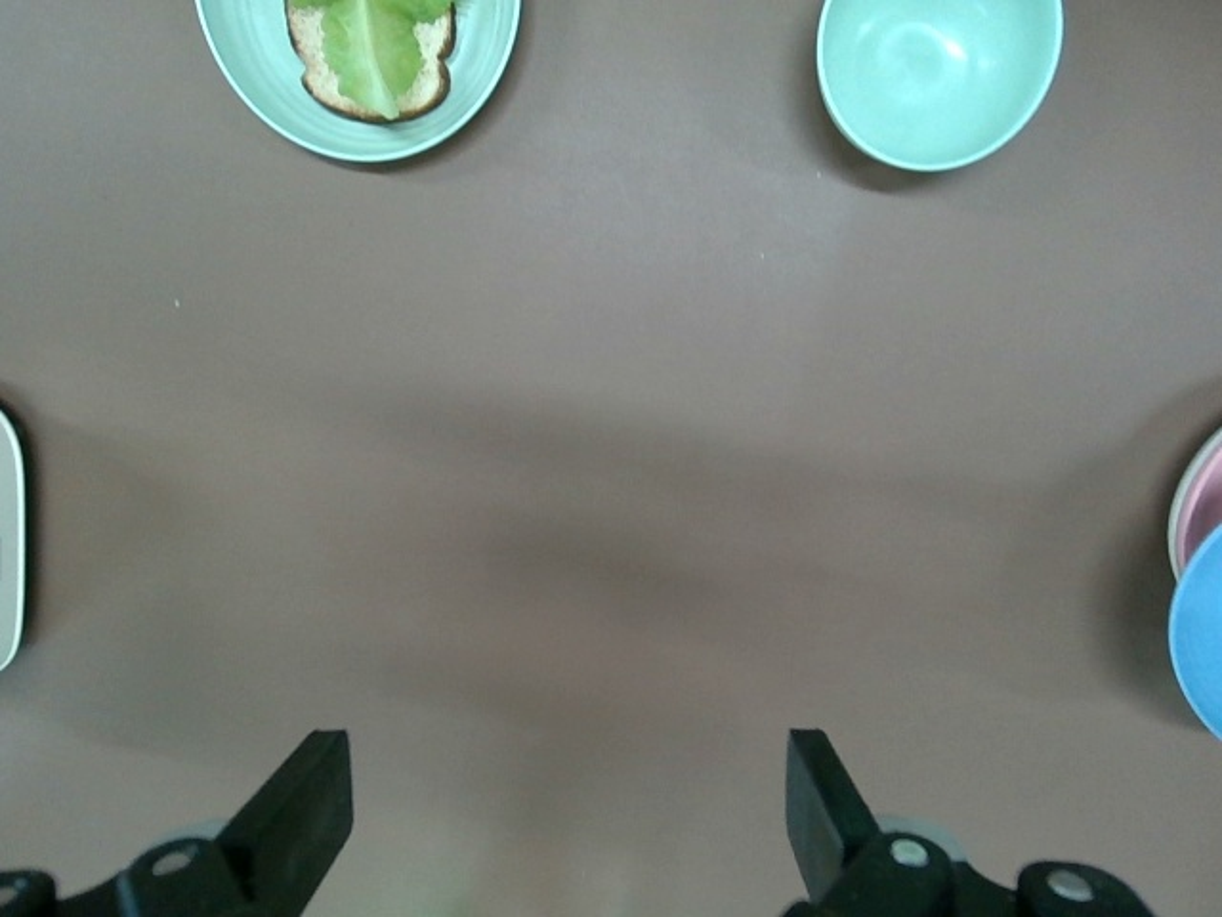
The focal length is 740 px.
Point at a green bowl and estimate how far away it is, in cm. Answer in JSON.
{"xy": [930, 85], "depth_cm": 45.3}
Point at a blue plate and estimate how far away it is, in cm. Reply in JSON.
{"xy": [1194, 631], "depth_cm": 46.3}
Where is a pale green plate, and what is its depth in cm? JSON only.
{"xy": [243, 29], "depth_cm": 45.5}
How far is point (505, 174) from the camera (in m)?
0.483
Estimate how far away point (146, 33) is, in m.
0.472
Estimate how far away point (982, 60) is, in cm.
44.4
